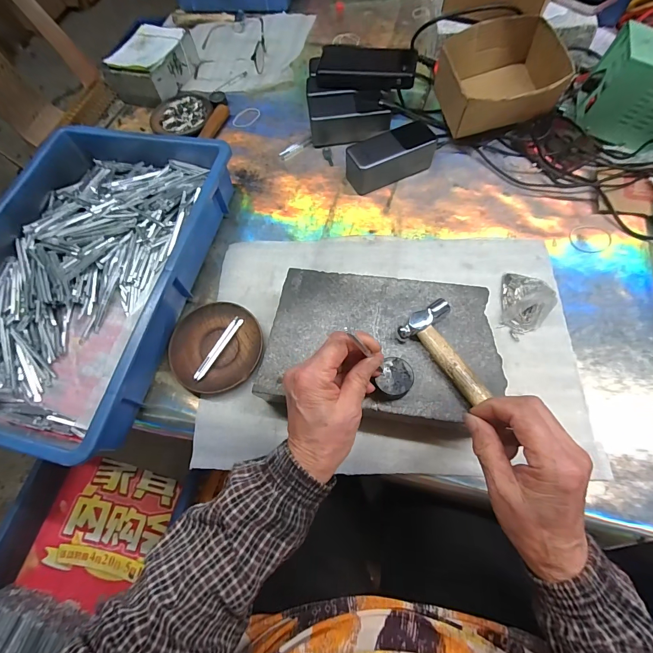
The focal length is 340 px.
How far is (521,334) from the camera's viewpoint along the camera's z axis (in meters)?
0.412

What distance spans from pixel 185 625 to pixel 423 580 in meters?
0.278

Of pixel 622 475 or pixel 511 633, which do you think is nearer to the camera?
pixel 511 633

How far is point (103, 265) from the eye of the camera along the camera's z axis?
1.501ft

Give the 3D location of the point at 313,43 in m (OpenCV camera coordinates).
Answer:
(-0.026, -0.577, 0.690)

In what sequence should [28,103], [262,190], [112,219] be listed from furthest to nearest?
[28,103] → [262,190] → [112,219]

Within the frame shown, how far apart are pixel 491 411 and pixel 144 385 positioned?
0.367m

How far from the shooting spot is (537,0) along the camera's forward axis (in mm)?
489

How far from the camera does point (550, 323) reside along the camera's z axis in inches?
16.14

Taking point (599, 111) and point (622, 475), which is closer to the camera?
point (622, 475)

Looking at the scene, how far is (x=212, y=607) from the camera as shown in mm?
238

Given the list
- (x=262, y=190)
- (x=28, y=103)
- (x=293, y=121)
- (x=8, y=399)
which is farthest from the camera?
(x=28, y=103)

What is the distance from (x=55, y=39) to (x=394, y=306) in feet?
3.559

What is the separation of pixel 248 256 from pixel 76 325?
242 millimetres

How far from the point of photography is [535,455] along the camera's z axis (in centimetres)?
22.5

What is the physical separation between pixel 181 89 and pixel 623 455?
88.3 cm

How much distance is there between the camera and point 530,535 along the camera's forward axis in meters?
0.228

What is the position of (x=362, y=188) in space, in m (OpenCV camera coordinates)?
(0.055, -0.208, 0.513)

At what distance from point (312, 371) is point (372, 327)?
129 mm

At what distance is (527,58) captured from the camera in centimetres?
52.6

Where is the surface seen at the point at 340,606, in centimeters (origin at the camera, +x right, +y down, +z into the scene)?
(1.3, 26.6, 32.2)

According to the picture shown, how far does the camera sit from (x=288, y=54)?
67.5 cm

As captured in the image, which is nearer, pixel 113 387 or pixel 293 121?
pixel 113 387
